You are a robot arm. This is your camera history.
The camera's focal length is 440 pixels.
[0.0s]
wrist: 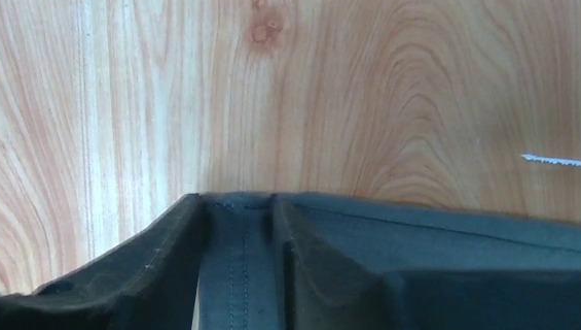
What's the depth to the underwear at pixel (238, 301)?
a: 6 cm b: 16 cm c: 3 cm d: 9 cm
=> b
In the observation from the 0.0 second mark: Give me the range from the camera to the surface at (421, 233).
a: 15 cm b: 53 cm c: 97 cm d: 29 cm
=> a
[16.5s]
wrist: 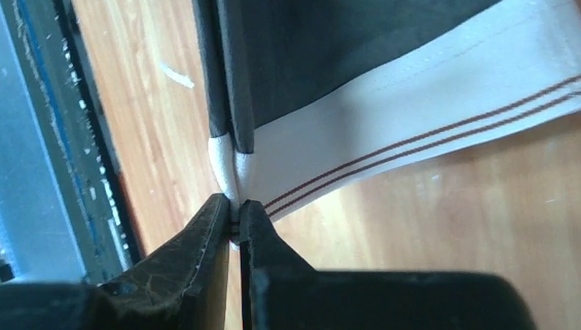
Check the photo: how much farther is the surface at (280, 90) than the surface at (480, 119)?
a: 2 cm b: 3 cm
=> b
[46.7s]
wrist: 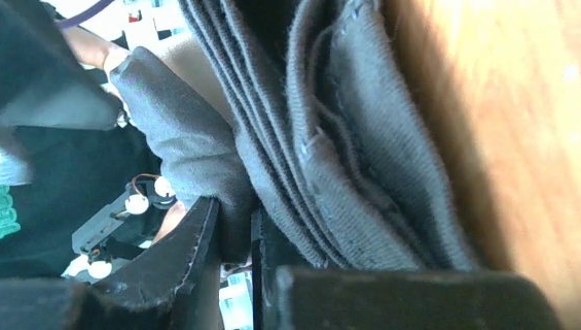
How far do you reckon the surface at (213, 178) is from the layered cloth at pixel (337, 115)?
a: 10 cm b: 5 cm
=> b
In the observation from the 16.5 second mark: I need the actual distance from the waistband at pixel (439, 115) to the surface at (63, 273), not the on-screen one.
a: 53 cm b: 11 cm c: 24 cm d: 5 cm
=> a
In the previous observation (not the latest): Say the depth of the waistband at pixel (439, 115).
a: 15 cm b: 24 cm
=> a
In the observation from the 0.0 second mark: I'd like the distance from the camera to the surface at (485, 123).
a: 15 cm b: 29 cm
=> a
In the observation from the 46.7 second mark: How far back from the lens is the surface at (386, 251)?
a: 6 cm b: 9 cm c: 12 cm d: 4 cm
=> b
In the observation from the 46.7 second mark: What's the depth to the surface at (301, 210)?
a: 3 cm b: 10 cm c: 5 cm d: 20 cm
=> b
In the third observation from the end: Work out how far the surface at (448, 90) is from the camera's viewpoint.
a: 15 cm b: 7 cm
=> a
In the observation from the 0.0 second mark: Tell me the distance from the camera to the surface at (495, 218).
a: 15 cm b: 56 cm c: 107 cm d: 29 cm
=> a
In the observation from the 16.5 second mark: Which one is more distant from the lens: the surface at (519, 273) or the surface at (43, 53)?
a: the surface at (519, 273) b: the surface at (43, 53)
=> b
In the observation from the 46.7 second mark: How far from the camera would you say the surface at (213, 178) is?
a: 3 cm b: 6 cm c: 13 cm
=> c
